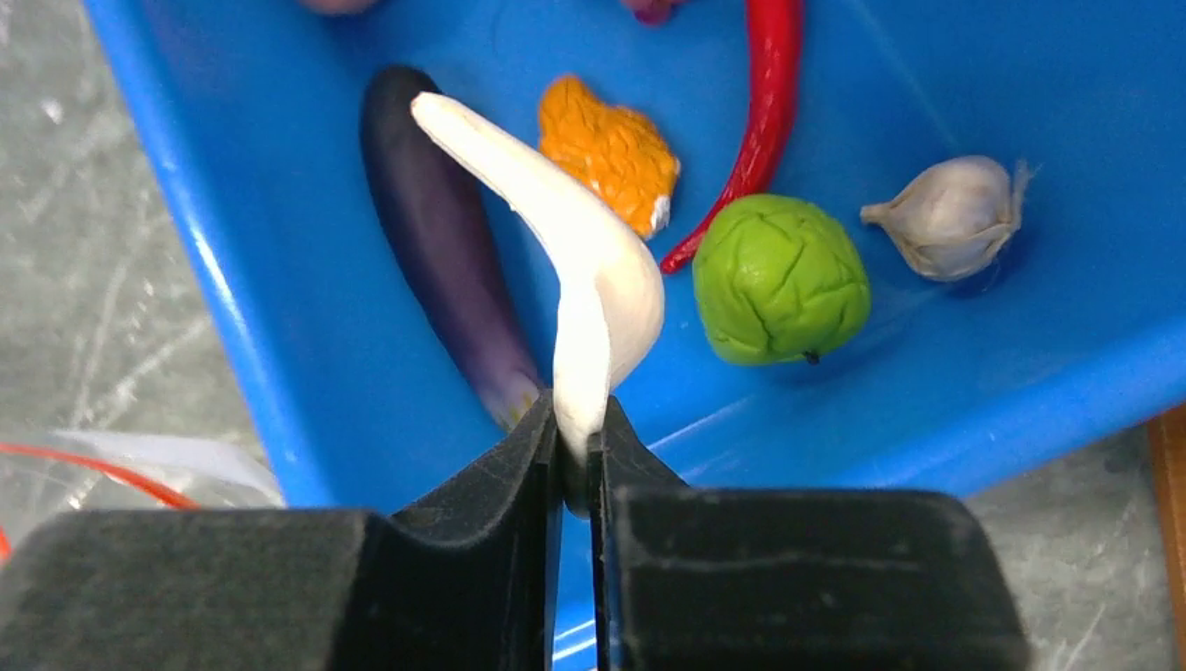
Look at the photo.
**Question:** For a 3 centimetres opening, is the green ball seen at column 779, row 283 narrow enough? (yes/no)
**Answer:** No

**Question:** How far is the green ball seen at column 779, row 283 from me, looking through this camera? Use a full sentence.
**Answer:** Along the camera's viewing axis, the green ball seen at column 779, row 283 is 21.8 centimetres out.

